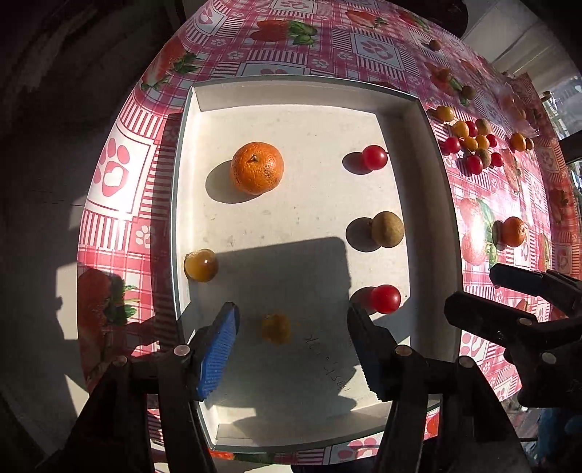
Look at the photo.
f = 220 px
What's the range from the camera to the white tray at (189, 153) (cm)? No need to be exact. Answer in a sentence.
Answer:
The white tray at (189, 153) sits 15 cm from the camera.
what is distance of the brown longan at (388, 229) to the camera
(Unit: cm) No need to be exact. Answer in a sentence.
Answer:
In this image, the depth of the brown longan at (388, 229) is roughly 15 cm.
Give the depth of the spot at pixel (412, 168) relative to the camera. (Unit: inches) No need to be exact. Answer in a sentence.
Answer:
From where the picture was taken, the spot at pixel (412, 168) is about 7 in away.
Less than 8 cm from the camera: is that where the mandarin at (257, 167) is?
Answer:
Nope.
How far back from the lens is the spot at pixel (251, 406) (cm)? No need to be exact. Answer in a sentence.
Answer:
The spot at pixel (251, 406) has a depth from the camera of 15 cm.
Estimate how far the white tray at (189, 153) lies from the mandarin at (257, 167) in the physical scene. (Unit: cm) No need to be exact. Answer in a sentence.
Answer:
The direct distance between the mandarin at (257, 167) and the white tray at (189, 153) works out to 7 cm.
